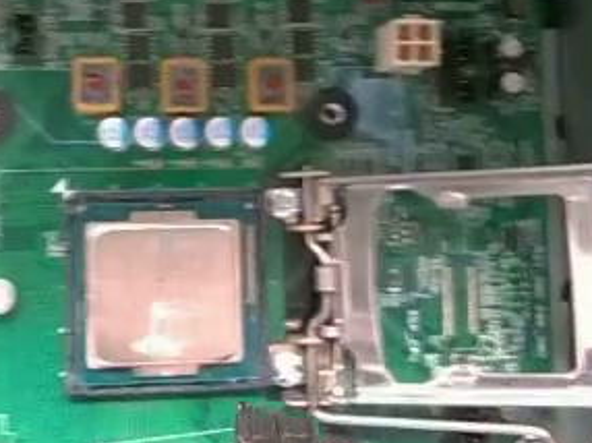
i need the depth for point 226,247
I need it in cm. Number only.
=> 17.2
Camera-to-point 568,181 range (cm)? Number only.
=> 16.8
Is point 326,38 less than 10 centimetres out from the lens? Write 1 for yes and 0 for no.
=> 0
